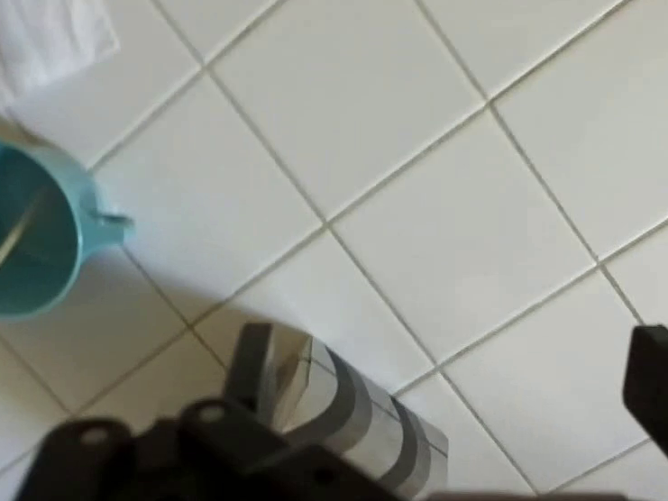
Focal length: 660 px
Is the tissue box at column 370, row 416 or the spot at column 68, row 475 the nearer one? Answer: the spot at column 68, row 475
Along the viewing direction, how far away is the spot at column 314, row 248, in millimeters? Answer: 397 mm
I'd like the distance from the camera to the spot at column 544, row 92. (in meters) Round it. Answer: 0.36 m
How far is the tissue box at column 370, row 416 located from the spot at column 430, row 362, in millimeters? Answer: 58 mm
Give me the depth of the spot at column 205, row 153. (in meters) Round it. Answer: 0.39 m
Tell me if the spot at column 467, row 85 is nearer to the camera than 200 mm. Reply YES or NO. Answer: NO
